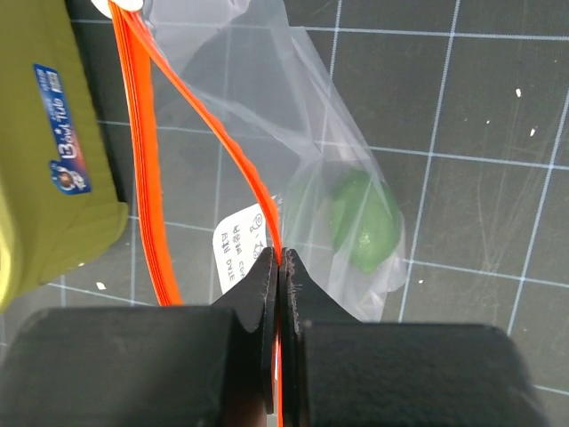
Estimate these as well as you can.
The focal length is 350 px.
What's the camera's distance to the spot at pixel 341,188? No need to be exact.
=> Close to 35 centimeters.
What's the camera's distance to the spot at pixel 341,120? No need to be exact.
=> Close to 34 centimeters.
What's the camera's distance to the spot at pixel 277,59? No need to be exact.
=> Close to 34 centimeters.
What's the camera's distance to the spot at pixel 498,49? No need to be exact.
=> Close to 30 centimeters.
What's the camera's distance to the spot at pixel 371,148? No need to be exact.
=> Close to 34 centimeters.
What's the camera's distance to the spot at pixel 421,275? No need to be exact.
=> Close to 35 centimeters.
